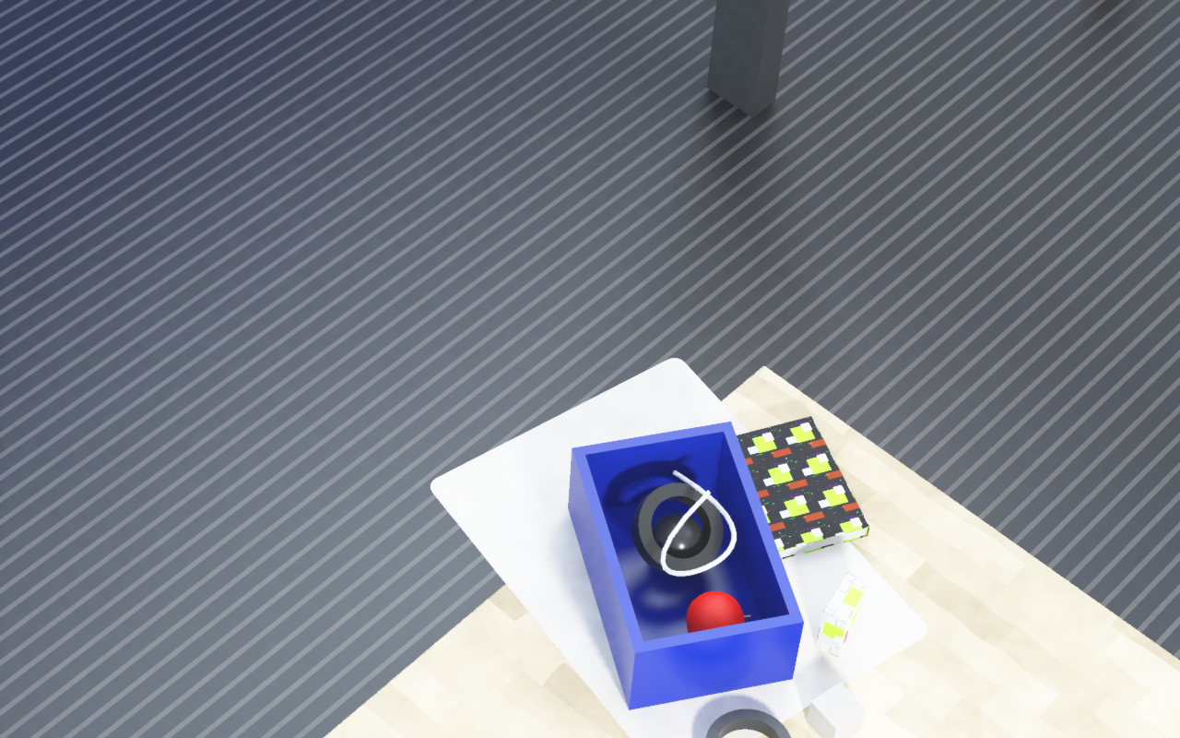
Prompt: What is the direct line distance between point (832, 684) and the book at (801, 488)? Reply in plain English.
Response: Roughly 0.27 m in a straight line.

Prompt: Find out if point (626, 619) is farther than 7 m from the camera
Response: No.

Prompt: Give me the range from the camera to point (123, 564). Reply in plain English.
Response: It's 3.86 m away.

Prompt: Camera-to-point (230, 429) range? Reply in plain English.
Response: Close to 4.05 m.

Prompt: How far does the block at (836, 713) lie from the point of view of this shot? Reply in plain English.
Response: It's about 2.78 m away.

Prompt: So how far is point (788, 332) from the block at (836, 713)? Reply in plain English.
Response: About 1.54 m.

Prompt: how far apart point (428, 575) and point (626, 619)
Reply in plain English.
Response: approx 1.16 m

Prompt: Need depth of the book at (801, 488) from the camera. Reply in plain English.
Response: That's 3.02 m.

